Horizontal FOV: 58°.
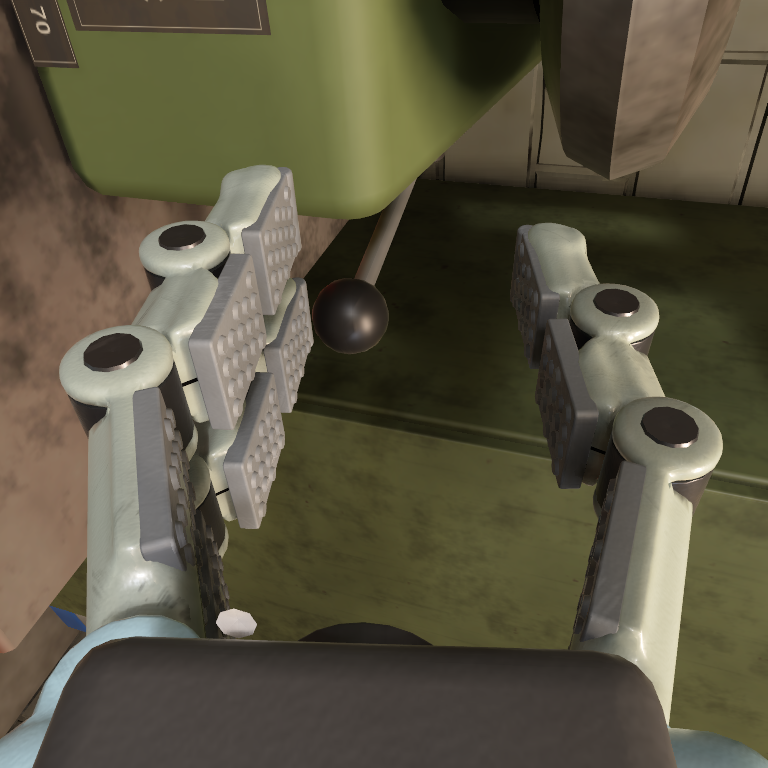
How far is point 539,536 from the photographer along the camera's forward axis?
0.602m

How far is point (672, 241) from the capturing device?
0.778 meters

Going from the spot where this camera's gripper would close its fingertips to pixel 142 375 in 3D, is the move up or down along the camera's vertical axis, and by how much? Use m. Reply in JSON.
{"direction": "down", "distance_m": 0.020}

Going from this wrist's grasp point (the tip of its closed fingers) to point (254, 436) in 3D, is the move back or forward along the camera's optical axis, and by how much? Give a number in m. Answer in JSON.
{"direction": "back", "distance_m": 0.025}

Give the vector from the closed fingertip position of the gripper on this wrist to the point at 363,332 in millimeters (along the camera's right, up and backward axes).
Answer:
(-12, -3, -96)

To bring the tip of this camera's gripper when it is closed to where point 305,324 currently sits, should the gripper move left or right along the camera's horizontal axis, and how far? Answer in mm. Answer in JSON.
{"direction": "left", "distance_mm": 23}

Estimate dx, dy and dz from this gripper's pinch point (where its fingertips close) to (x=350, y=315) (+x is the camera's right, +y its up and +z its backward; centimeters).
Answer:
(-1.6, 0.2, -9.3)

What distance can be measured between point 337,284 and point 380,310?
1.8 cm

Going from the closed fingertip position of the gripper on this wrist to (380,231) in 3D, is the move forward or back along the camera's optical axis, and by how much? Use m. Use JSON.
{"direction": "forward", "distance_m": 0.123}

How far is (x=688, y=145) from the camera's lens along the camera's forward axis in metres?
0.832

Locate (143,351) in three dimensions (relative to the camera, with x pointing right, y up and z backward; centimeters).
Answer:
(-3.3, 0.4, -9.3)

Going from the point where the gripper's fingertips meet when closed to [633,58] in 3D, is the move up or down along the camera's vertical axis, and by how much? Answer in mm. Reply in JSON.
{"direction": "up", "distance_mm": 47}

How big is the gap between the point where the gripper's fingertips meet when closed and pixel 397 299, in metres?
0.581

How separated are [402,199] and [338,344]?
0.240 feet

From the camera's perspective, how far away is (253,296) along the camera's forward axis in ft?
0.373

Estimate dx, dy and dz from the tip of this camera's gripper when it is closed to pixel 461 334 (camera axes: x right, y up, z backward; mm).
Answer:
(70, 27, -523)

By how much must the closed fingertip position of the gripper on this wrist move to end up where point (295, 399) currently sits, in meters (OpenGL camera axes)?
(-0.024, -0.025, -0.003)

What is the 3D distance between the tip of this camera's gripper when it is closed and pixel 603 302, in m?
0.042

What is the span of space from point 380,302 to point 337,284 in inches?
0.65

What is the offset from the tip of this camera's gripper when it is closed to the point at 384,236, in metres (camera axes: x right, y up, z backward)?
(-0.005, 0.036, -0.122)
